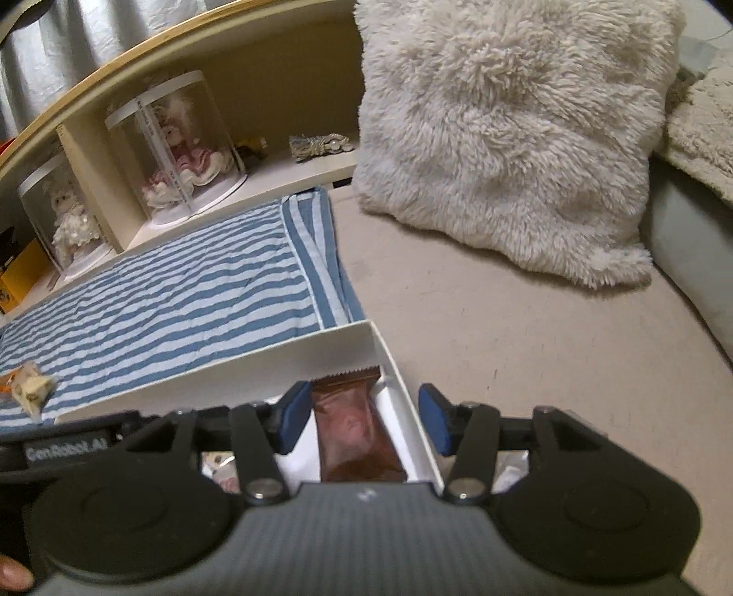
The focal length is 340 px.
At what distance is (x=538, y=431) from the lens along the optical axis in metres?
0.075

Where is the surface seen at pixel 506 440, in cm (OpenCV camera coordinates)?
(3.9, 3.6, 8.5)

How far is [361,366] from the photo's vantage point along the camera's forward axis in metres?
0.255

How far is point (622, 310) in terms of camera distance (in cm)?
26.9

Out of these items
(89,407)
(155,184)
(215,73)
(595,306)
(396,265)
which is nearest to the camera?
(89,407)

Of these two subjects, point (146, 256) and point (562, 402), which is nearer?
point (562, 402)

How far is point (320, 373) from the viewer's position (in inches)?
9.97

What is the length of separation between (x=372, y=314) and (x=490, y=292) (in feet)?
0.382

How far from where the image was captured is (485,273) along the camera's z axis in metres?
0.333

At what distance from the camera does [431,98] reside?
0.271 metres

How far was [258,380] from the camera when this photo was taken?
0.810 ft

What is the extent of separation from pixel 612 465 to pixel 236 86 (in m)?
0.770

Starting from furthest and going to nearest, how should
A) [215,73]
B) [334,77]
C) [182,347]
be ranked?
1. [334,77]
2. [215,73]
3. [182,347]

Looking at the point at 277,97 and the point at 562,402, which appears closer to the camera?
the point at 562,402

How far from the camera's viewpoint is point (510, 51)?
7.92 inches

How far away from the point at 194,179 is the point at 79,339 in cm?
30.5

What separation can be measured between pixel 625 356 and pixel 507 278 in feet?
0.469

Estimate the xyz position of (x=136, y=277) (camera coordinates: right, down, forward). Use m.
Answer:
(-0.338, -0.049, 0.416)

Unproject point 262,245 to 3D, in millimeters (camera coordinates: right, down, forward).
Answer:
(-124, -77, 386)

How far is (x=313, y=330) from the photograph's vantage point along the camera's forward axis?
295 mm

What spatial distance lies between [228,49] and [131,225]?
391 mm

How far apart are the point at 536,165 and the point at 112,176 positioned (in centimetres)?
62.7

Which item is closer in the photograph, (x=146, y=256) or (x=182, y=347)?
(x=182, y=347)
